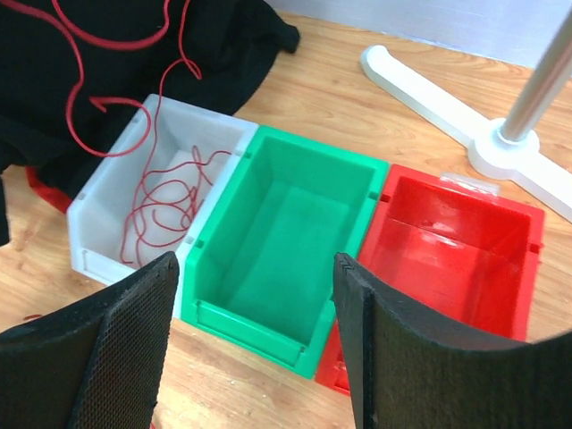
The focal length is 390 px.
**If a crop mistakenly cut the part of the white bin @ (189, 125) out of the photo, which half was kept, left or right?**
Right.

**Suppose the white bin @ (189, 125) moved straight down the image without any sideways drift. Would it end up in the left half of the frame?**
Yes.

